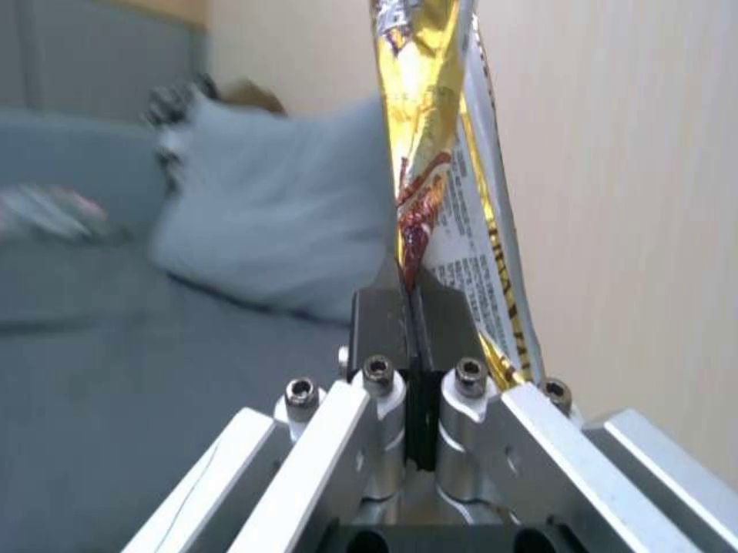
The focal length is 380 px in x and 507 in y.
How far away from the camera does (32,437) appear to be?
1.403ft

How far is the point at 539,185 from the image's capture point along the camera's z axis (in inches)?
25.88

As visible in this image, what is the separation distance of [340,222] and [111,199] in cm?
98.0

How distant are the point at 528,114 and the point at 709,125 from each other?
24.7 cm

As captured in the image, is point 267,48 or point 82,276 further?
point 267,48

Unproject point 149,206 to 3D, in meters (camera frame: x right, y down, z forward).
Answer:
(-0.792, -0.188, 1.341)

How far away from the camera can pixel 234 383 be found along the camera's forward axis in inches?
22.48

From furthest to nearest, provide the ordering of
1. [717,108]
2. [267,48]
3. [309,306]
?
[267,48], [309,306], [717,108]

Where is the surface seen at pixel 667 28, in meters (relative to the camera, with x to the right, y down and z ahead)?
(0.408, -0.254, 0.506)

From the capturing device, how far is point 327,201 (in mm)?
849

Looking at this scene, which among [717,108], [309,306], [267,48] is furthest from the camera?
[267,48]

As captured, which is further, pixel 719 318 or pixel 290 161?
pixel 290 161

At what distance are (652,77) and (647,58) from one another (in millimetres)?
21

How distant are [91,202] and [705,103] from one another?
164.0cm

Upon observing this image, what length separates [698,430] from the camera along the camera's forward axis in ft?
1.754

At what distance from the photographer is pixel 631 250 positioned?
0.569 m

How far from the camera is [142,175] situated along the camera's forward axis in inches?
51.63

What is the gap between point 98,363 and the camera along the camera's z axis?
574 millimetres

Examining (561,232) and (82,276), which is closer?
(561,232)

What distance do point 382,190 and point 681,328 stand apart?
571 millimetres

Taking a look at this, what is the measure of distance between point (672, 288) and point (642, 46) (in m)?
0.264

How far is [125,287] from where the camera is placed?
2.764 ft

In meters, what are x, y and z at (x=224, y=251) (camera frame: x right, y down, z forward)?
(-0.331, -0.043, 0.857)
